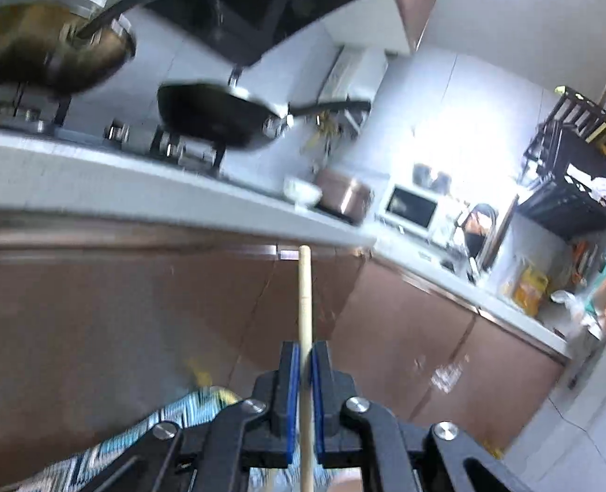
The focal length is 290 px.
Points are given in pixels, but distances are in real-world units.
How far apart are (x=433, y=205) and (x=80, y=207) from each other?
1489 millimetres

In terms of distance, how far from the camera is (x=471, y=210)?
1.078 metres

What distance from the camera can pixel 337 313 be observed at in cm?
101.3

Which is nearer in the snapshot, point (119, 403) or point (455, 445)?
point (455, 445)

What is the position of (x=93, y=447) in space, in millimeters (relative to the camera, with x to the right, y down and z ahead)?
(-274, 249, 224)

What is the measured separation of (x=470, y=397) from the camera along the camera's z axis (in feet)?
2.625

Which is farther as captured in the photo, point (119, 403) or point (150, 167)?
point (119, 403)

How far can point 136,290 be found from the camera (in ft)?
0.832

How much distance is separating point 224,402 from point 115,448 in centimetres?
21.1

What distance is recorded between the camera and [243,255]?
39.4 centimetres

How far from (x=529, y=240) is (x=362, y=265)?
99.0cm

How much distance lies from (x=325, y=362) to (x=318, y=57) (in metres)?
1.418

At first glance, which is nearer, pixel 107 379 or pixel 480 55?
pixel 107 379

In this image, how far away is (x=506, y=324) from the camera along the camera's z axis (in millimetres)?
769

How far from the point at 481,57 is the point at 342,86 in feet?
3.410

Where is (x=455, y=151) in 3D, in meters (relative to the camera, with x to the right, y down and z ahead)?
(0.838, -0.541, 1.381)

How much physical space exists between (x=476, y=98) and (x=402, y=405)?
5.465 feet

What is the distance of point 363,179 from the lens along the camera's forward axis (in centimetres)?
157.6

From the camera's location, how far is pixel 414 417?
886 millimetres

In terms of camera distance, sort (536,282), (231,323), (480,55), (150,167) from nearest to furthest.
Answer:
(150,167) → (231,323) → (536,282) → (480,55)

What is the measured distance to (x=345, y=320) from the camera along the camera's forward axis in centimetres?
103.4

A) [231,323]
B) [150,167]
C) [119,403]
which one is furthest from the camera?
[231,323]

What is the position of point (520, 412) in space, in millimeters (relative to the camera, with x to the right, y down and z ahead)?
(809, 589, 699)
